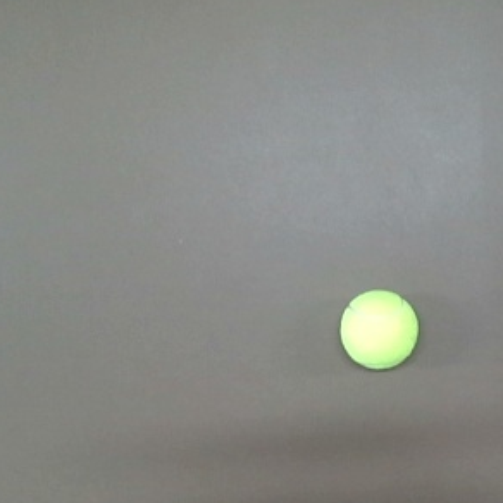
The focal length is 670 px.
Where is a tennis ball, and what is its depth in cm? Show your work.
Position in the image: (378, 321)
Edges: (378, 290), (378, 369)
Span in pixels = 369 - 290 = 79 px
Real span: about 6.8 cm
Distance from the camera = focal length * real span / span in pixels = 670 * 6.8 / 79 = 57.7 cm
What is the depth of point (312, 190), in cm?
57.8
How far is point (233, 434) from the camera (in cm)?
60.0
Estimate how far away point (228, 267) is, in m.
0.586
